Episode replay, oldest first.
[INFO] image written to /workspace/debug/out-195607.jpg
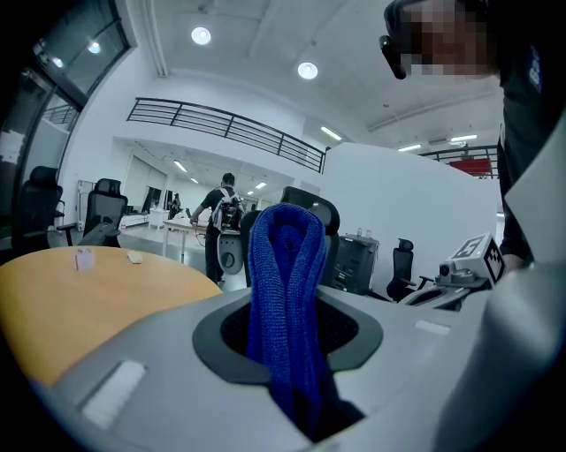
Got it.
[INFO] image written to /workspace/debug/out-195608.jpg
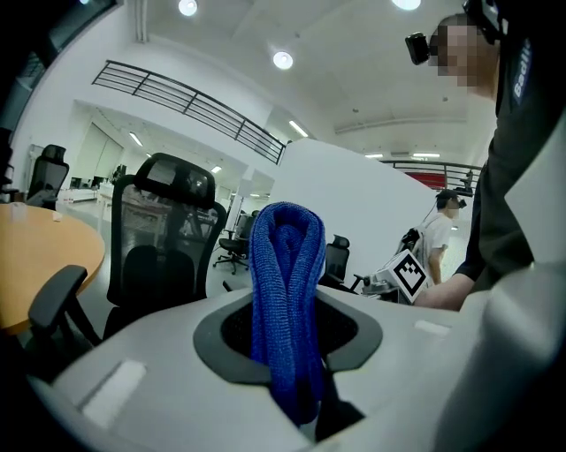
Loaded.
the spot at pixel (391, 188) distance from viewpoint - 1.7 m
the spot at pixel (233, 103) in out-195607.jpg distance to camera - 2.9 m
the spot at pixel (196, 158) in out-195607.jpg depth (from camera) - 3.3 m
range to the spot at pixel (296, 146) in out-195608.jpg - 3.7 m
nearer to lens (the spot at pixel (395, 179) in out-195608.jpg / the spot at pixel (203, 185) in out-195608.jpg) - the spot at pixel (203, 185) in out-195608.jpg
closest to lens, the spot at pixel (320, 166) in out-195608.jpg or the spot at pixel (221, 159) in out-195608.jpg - the spot at pixel (320, 166) in out-195608.jpg
